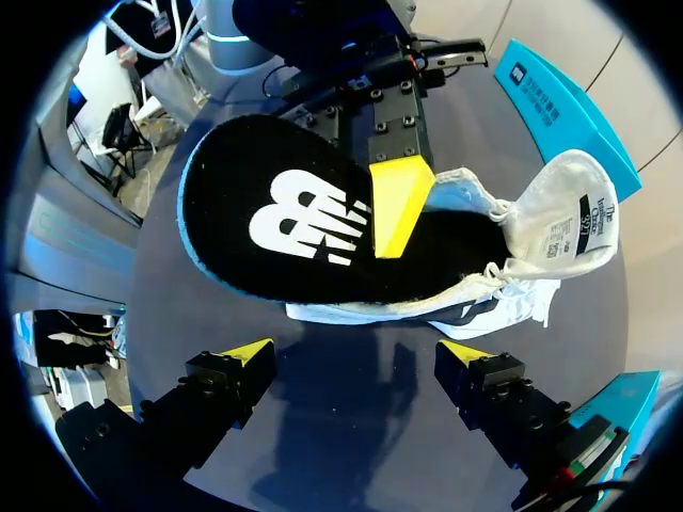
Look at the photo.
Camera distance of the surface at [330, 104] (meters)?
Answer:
approximately 0.100 m
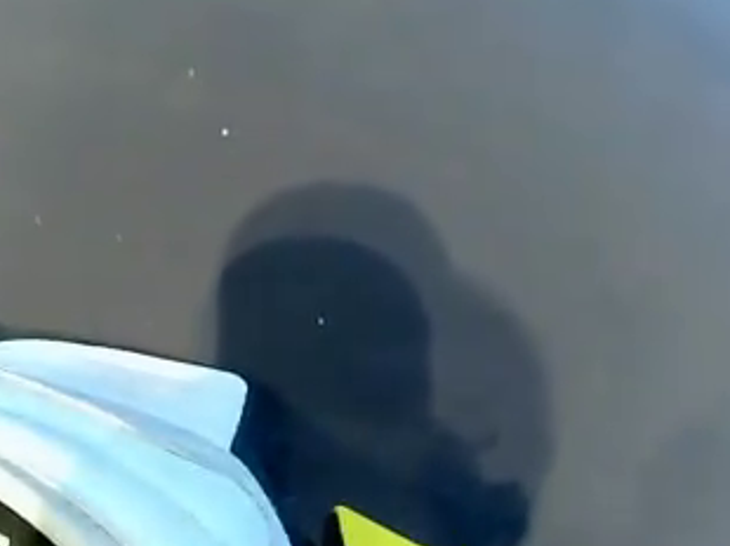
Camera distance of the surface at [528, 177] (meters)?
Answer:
approximately 0.163 m
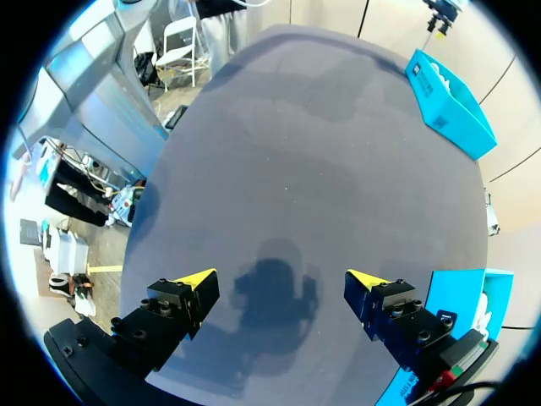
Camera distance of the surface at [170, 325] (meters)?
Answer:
approximately 0.050 m
